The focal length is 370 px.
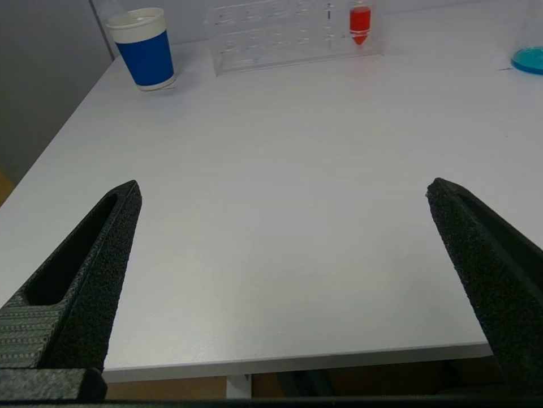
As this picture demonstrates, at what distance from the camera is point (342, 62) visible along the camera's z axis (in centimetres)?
51.9

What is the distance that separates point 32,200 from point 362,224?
12.85 inches

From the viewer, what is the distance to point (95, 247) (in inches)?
3.53

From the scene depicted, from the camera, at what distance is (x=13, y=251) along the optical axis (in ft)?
1.03

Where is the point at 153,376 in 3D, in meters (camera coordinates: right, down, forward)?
(-0.076, 0.112, 0.234)

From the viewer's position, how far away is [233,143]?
15.61 inches

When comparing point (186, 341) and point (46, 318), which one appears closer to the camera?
point (46, 318)

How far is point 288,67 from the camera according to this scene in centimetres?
52.9

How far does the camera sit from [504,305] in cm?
8.4

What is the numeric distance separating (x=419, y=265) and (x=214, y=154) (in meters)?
0.23

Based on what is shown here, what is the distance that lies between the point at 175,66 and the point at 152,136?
0.723 feet

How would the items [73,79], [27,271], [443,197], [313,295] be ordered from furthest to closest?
1. [73,79]
2. [27,271]
3. [313,295]
4. [443,197]

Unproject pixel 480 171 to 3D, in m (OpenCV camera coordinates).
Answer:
(0.180, -0.028, 0.318)

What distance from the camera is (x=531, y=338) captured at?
0.246 feet

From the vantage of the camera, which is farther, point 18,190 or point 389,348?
point 18,190

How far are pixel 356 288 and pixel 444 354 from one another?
63mm

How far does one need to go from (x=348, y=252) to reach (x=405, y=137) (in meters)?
0.16

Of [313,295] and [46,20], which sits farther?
[46,20]

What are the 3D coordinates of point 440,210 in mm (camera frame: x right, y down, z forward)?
(53, 2, 116)

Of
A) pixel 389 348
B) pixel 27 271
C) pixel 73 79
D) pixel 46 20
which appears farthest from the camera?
pixel 73 79

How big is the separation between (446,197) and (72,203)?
0.35m

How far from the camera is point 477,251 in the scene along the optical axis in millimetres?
95

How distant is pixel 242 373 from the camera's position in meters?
0.23
